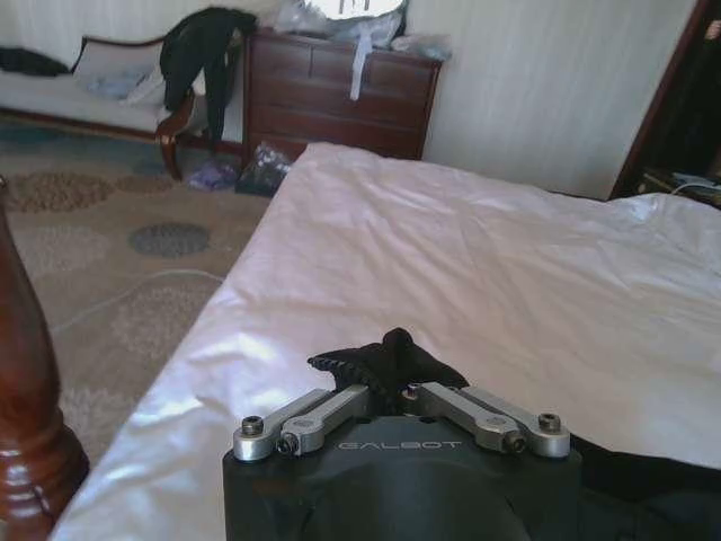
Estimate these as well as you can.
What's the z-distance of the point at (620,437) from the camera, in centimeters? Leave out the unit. 52.3
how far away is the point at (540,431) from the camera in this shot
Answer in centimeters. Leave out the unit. 14.3
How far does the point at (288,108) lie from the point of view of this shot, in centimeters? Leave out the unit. 275.1
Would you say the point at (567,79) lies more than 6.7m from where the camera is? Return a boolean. False
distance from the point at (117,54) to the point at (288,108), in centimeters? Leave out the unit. 127.2
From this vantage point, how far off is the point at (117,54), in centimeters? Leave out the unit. 294.0
